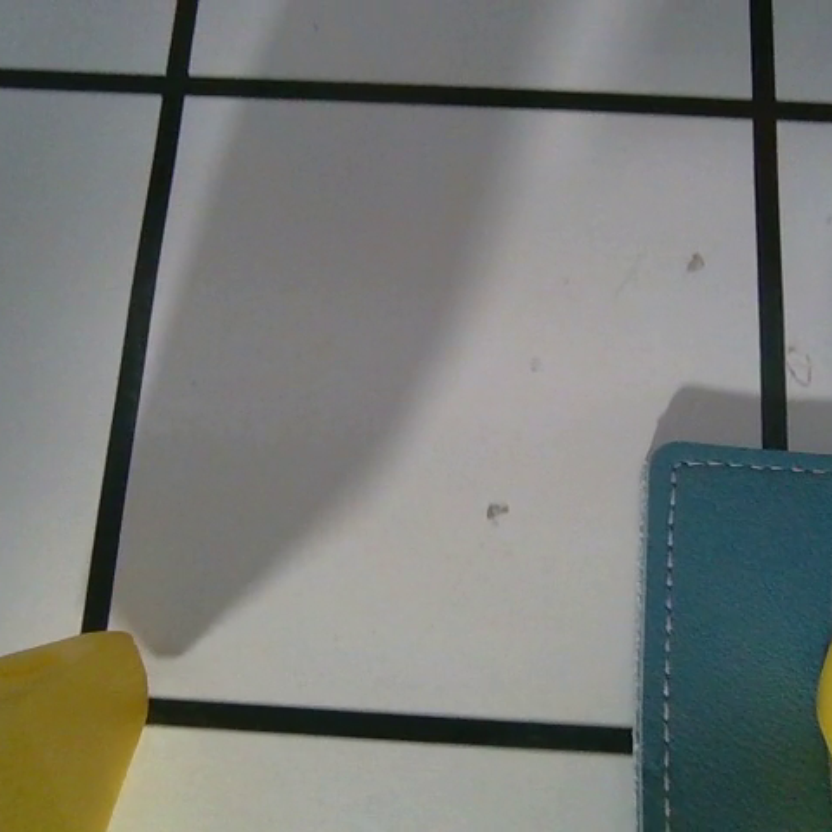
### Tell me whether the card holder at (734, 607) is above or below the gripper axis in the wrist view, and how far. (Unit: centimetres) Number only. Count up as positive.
0.5

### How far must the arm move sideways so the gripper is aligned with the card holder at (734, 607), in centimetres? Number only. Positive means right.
3.6

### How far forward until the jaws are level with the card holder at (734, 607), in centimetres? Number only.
0.6

